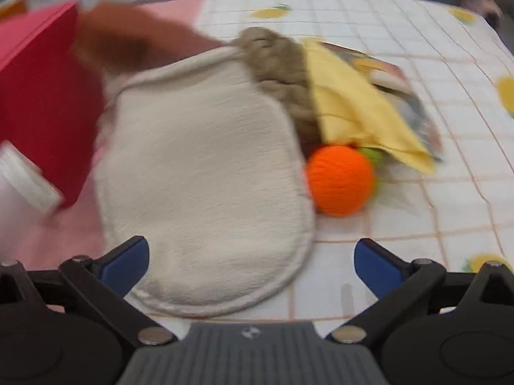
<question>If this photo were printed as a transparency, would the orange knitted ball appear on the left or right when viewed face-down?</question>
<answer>left</answer>
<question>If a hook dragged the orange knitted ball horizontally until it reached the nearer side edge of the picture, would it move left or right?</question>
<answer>right</answer>
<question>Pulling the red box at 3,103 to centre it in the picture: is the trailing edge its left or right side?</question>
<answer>left</answer>
